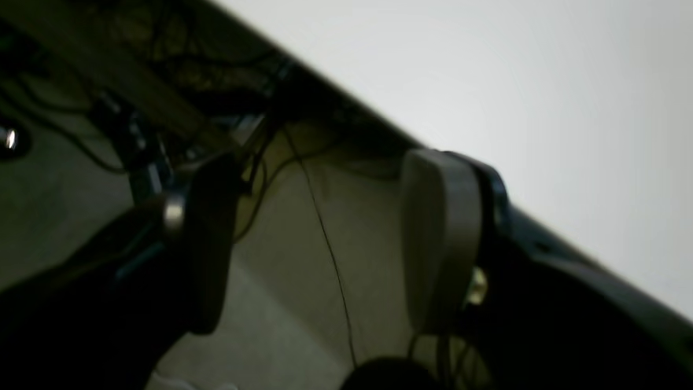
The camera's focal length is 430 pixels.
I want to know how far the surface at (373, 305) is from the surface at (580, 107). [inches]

Roughly 29.7 in.

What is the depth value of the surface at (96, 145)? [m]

Roughly 1.103 m.

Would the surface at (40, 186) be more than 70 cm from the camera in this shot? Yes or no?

Yes.

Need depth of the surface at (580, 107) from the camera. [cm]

Roughly 17.7 cm.

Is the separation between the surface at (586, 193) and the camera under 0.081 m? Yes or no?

No.

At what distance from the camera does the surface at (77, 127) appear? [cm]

Roughly 113.4 cm.

